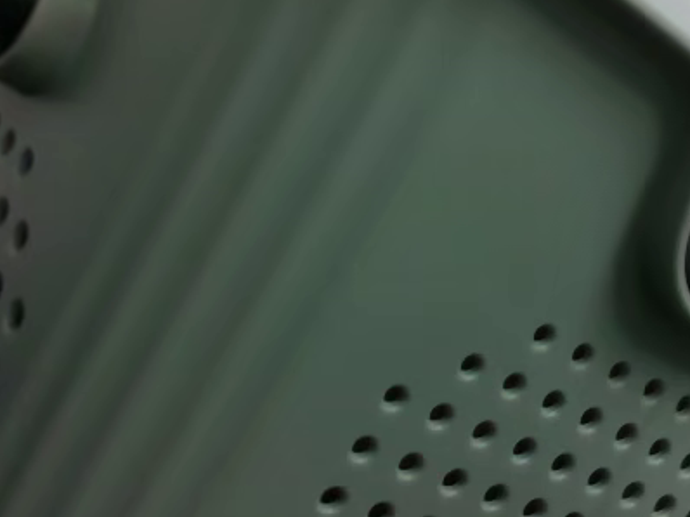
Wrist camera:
Question: Where along the depth axis is the box wall at column 304, row 342, counting from the camera?
Answer: 16.6 centimeters

Question: Where along the depth axis is point column 148, row 228, counting from the camera?
Answer: 16.7 centimeters

Question: Where along the depth axis is point column 541, row 153, counting from the camera?
Answer: 16.8 centimeters

Question: Where along the depth axis is point column 422, row 240, counting from the camera?
Answer: 16.6 centimeters

Question: Where along the depth axis is point column 520, row 257, counting from the camera?
Answer: 17.4 centimeters

Question: Where along the depth axis is point column 661, row 474, counting from the camera?
Answer: 20.8 centimeters

Question: how far the box wall at column 304, row 342 from point column 422, row 240
Answer: 2.4 centimeters

Question: Camera distance of point column 286, row 330?
Answer: 16.5 centimeters

